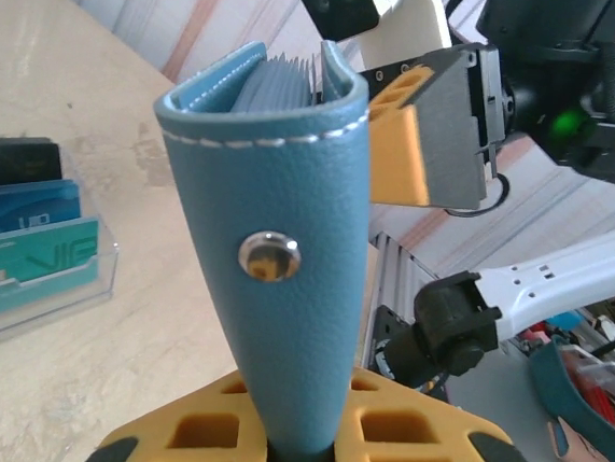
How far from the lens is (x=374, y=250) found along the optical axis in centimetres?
71.5

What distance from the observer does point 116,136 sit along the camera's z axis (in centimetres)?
49.3

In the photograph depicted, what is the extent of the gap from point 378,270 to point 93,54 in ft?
1.737

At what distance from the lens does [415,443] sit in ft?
0.227

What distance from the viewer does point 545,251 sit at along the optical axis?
735 mm

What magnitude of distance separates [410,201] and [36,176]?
0.978 ft

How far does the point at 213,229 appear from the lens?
45 millimetres

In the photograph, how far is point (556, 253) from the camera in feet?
1.449

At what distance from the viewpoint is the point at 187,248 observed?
445 mm

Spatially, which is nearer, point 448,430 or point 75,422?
point 448,430

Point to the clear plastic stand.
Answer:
(100,282)

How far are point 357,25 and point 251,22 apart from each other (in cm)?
52.9

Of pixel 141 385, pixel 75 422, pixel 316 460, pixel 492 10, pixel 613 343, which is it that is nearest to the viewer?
pixel 316 460

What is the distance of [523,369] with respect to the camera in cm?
75.6

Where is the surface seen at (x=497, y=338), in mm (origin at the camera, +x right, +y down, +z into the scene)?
(191, 109, 428)

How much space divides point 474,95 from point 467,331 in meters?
0.305

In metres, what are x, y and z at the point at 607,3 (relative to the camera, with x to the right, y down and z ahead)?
(0.152, -0.115, 0.215)

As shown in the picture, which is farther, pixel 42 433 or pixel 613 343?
pixel 613 343
